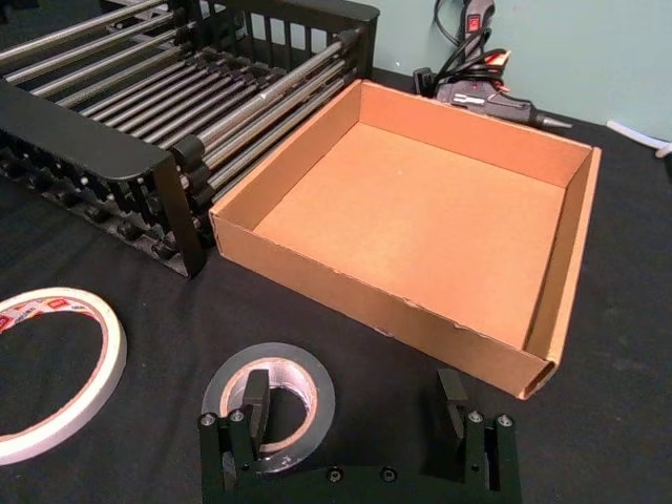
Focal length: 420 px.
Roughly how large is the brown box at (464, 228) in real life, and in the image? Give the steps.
Physical size ≈ 20.1 cm
Edges: (282, 143), (576, 281)
Size in pixels = sqrt((576 - 282)^2 + (281 - 143)^2) = 325 px
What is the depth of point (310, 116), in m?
0.324
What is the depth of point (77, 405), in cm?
19.3
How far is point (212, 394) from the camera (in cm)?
19.3
